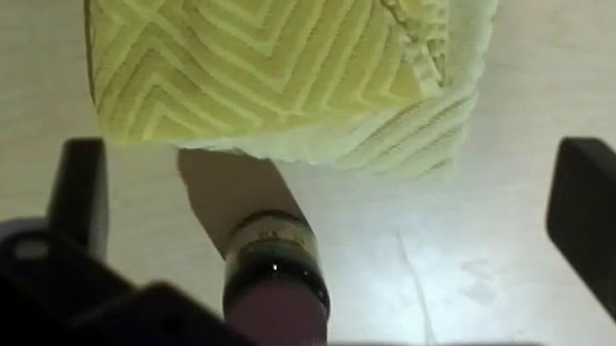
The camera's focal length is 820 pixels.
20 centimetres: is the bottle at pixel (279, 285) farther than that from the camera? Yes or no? Yes.
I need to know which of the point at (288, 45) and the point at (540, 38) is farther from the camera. The point at (540, 38).
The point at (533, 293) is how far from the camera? About 44.8 centimetres.
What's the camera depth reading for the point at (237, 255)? About 38.7 centimetres.
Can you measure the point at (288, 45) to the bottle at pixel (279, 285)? About 10.1 centimetres.
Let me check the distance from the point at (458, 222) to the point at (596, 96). About 9.0 centimetres.
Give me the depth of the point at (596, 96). About 42.1 centimetres.
